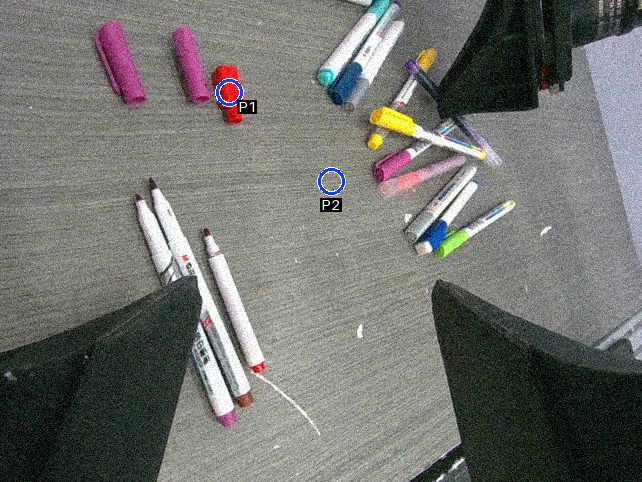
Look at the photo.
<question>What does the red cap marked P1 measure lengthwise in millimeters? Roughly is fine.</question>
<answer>35</answer>
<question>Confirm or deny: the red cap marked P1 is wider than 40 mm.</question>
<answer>no</answer>
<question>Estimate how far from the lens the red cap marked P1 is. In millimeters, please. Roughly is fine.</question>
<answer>238</answer>
